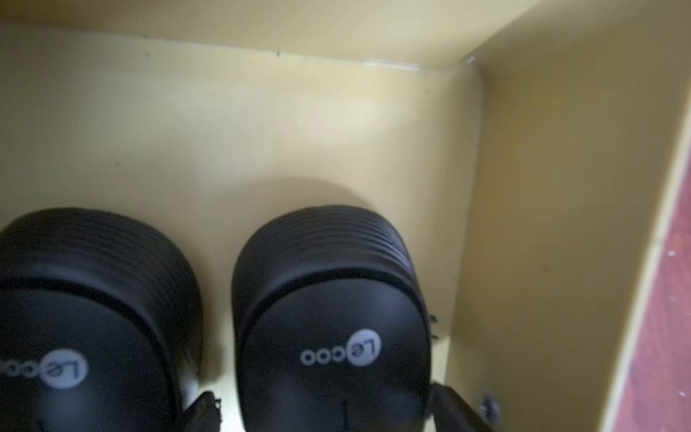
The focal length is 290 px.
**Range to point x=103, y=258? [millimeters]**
72 mm

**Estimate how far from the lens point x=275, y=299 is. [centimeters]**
7.3 cm

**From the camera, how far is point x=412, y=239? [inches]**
4.0 in

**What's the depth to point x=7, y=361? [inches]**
2.5 in

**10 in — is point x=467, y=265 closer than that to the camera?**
yep

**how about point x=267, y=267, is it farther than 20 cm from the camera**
nope

